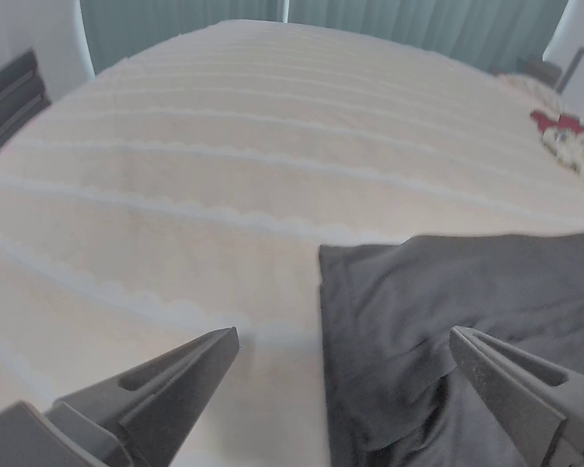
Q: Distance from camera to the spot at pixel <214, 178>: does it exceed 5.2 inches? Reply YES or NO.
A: YES
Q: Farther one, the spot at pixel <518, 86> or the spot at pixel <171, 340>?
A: spot at pixel <518, 86>
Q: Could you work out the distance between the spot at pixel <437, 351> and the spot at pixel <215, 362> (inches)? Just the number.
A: 4.7
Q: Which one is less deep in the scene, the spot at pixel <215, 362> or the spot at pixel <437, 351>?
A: spot at pixel <215, 362>
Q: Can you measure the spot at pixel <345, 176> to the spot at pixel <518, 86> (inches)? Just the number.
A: 57.9
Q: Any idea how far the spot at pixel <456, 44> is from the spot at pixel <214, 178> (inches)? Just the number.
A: 68.0
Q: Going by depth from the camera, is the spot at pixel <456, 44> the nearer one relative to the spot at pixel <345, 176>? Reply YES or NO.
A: NO
